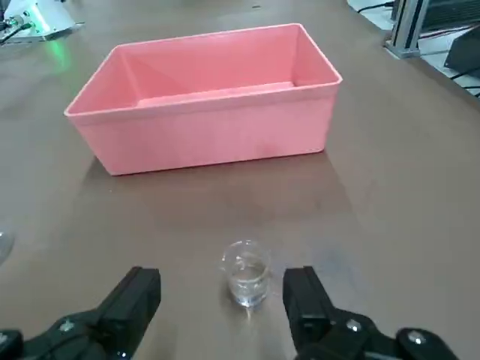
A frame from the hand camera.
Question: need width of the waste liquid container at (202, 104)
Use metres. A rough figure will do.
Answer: 0.31 m

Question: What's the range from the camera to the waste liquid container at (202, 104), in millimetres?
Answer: 323 mm

